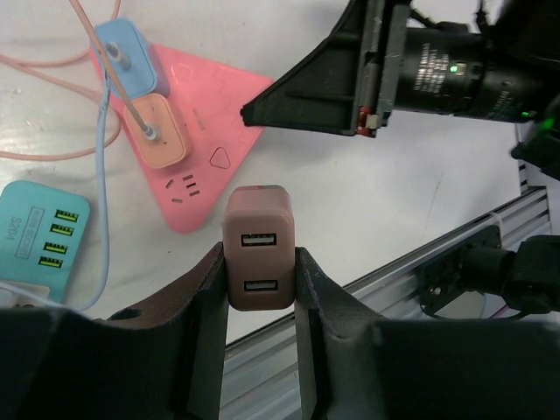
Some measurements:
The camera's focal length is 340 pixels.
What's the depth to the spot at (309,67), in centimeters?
23.2 cm
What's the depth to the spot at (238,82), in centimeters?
25.0 cm
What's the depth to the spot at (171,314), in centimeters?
7.4 cm
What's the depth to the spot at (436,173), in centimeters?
46.7 cm
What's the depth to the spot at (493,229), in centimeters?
53.0 cm
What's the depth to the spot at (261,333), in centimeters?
33.6 cm
